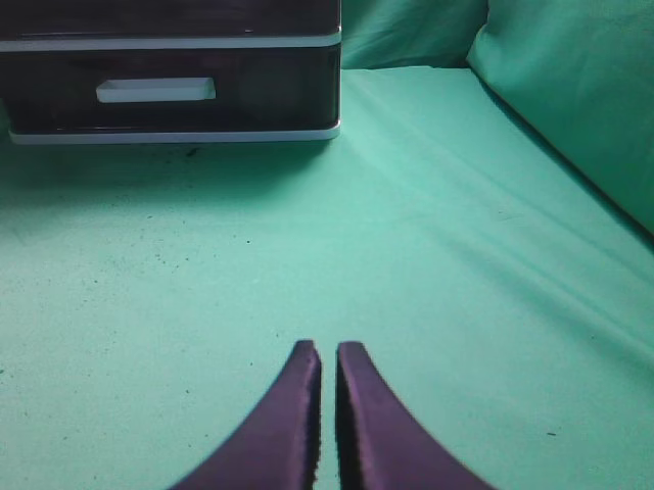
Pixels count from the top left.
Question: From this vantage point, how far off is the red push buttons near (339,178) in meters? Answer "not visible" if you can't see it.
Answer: not visible

Question: distance from camera to the point at (311,188) in meters?
Answer: Depth: 0.426 m.

Question: the depth at the green cloth near (461,255) in meters? Answer "not visible" if you can't see it.
Answer: Somewhere near 0.347 m.

